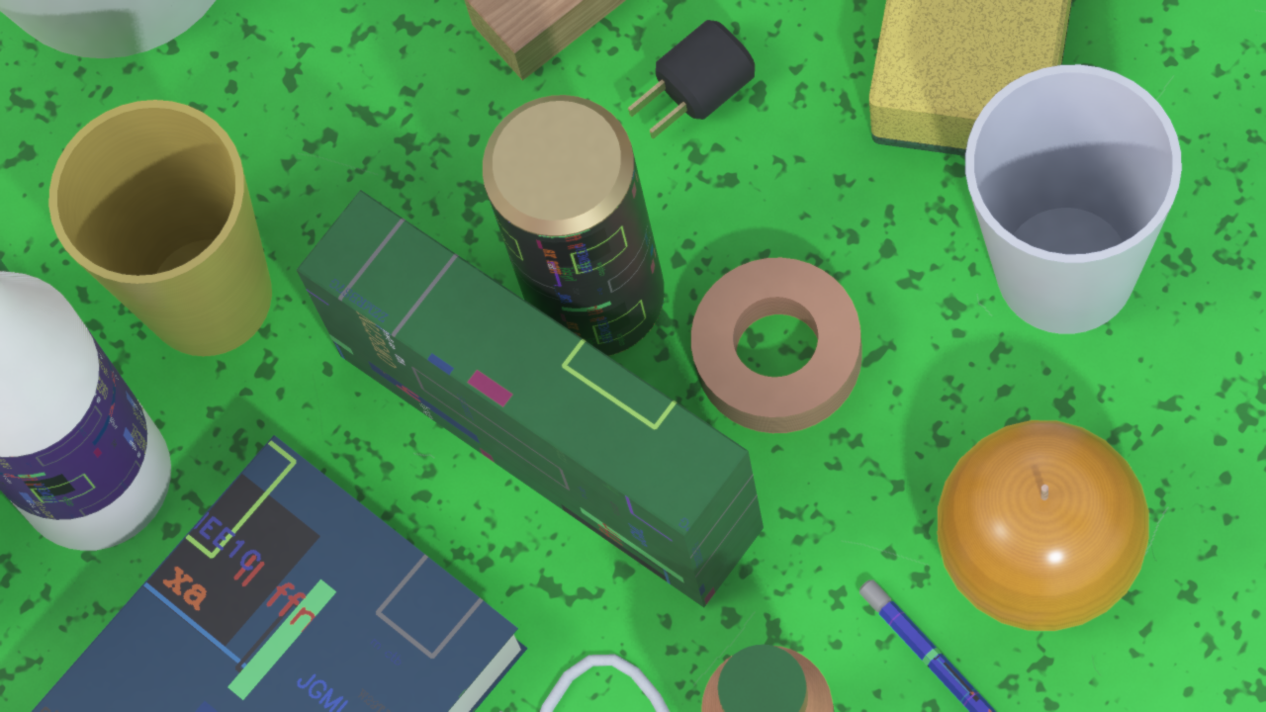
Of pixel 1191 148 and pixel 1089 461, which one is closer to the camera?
pixel 1089 461

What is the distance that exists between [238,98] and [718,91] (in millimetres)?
193

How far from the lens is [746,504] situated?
48.60 inches

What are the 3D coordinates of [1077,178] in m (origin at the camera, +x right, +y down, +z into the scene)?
(0.166, -0.066, 1.285)

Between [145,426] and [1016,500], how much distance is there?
1.059 ft

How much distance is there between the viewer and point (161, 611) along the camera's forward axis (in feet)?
4.134

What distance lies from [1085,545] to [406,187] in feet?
1.026

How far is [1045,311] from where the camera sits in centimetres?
126.7

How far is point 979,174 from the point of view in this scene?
122.6cm

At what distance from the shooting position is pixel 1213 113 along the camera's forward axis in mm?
1318

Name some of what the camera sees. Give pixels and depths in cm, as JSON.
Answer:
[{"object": "plug", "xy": [699, 73], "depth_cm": 131.8}, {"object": "box", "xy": [534, 398], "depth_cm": 120.5}]

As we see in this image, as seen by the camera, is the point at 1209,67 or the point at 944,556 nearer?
the point at 944,556

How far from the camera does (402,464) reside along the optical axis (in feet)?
4.269

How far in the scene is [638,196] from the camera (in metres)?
1.211

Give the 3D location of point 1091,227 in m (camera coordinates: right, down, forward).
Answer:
(0.174, -0.049, 1.303)

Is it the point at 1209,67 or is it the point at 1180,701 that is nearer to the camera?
the point at 1180,701

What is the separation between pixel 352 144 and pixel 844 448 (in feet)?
0.757

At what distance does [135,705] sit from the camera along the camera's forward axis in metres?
1.249
